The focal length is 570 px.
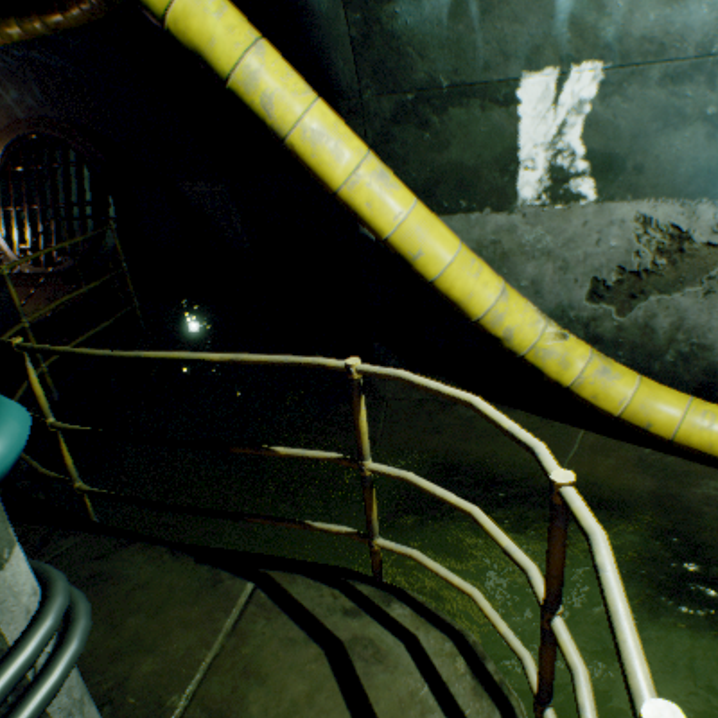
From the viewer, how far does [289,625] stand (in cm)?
269

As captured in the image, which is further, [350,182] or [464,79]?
[464,79]

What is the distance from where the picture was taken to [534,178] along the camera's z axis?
16.2 ft

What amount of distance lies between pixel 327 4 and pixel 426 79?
2.94 feet

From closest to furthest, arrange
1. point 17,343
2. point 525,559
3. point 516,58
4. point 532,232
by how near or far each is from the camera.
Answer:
point 525,559 < point 17,343 < point 516,58 < point 532,232

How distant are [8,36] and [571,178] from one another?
7987 millimetres

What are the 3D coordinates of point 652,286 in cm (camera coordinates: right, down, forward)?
(240, -55, 477)

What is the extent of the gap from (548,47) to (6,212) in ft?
36.7

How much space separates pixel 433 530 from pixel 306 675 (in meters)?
2.47

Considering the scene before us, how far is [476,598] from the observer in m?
2.39

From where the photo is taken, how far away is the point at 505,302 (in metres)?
4.61

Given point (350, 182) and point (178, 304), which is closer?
point (350, 182)

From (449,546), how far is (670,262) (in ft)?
9.34

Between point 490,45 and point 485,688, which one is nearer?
point 485,688

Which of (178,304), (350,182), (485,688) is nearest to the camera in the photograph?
(485,688)

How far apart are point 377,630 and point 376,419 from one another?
3.39 meters

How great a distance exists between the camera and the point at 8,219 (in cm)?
1198

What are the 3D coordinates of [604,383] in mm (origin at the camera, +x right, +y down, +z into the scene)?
(1991, 228, 4633)

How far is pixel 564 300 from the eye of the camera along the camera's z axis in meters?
5.21

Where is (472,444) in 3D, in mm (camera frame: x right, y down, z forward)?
(1104, 855, 5448)

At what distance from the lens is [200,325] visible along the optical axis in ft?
35.0

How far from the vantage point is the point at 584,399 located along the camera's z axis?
4765 mm

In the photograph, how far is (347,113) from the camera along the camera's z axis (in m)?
5.21
